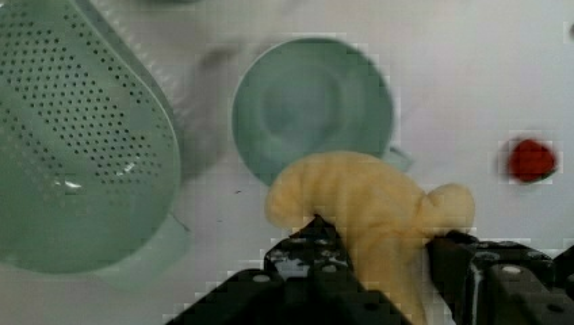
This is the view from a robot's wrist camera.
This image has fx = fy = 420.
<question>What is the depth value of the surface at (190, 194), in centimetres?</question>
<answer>39.1 centimetres</answer>
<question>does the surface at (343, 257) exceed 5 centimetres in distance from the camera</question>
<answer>yes</answer>
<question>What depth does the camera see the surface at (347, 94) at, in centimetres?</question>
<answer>37.9 centimetres</answer>
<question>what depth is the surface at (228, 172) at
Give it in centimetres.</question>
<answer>39.2 centimetres</answer>
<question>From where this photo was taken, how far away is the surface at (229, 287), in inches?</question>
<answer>4.0 inches</answer>
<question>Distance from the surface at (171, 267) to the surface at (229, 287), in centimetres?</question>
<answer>30.3 centimetres</answer>
